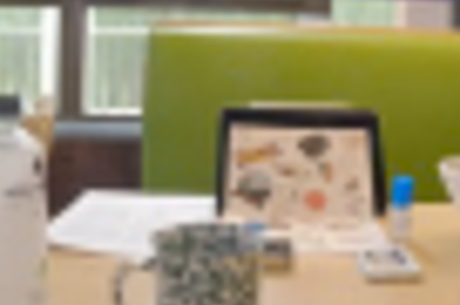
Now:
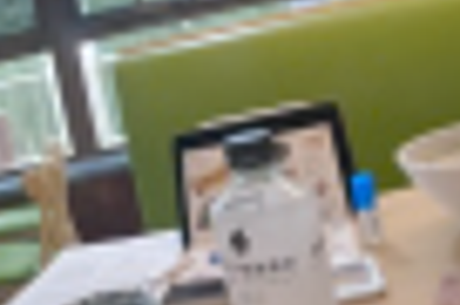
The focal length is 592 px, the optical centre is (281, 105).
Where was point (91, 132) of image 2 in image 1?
[78, 95]
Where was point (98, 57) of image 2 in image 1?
[102, 27]
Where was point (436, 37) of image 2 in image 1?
[450, 82]
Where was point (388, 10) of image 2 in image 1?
[411, 45]
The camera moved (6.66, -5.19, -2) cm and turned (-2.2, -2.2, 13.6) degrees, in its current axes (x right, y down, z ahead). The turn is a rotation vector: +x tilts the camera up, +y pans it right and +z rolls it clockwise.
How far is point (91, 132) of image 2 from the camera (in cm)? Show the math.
Same point in image 1: (78, 95)
Lens distortion: too large to triangulate
Depth by eye: about 320.7 cm
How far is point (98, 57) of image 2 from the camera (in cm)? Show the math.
Same point in image 1: (102, 27)
Lens distortion: too large to triangulate
Depth by eye: about 318.0 cm
